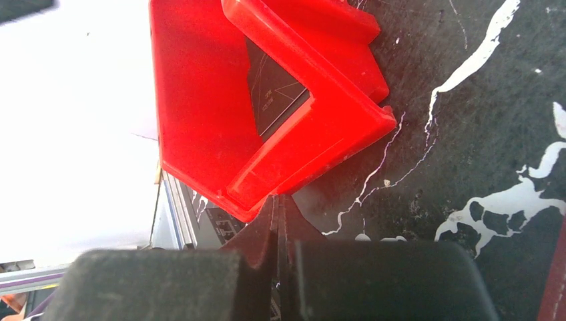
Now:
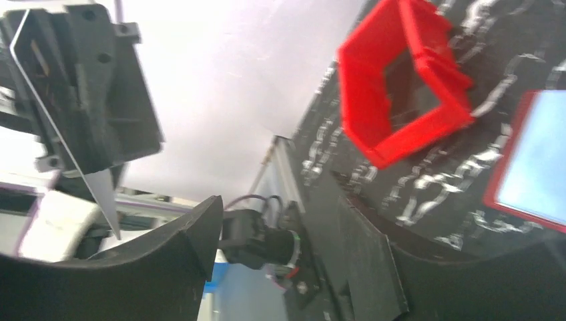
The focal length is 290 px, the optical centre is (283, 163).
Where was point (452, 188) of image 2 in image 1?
hidden
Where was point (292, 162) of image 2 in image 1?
[180, 182]
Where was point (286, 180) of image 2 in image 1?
[179, 213]
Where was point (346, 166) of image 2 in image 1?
hidden
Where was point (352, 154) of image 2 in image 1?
hidden
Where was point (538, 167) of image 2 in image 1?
out of view
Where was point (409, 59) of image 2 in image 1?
out of view
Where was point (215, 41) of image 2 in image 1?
out of view
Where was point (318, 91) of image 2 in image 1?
hidden
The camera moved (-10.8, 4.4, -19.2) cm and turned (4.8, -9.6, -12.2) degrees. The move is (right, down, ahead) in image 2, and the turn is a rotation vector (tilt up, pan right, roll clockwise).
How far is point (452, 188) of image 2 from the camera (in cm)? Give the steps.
Match in image 1: hidden, so can't triangulate
Depth by eye ≈ 29.2 cm
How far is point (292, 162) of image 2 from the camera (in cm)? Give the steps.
Match in image 1: (180, 182)
Lens distortion: small
Corrected for the turn = (180, 182) rotated by (-4.8, 9.6, 12.2) degrees = (227, 189)
Shift in x = 227 − 292 = -65 px
Pixels from centre = 227 − 283 = -56 px
Depth = (focal length × move right − pixels from centre × move ahead) / shift = (290 × (-10.8) − (-56) × (-19.2)) / (-65) = (-3132 − 1075.2) / (-65) = -4207.2 / (-65) = 64.7 cm
